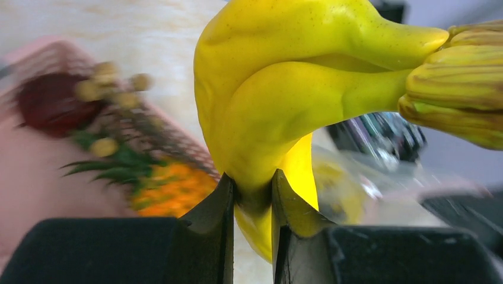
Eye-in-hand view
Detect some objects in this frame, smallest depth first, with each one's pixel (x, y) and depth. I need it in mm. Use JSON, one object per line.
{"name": "dark red fruit", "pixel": [48, 103], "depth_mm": 271}
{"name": "yellow longan bunch", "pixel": [102, 84], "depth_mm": 284}
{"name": "pink plastic basket", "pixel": [33, 190], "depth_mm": 294}

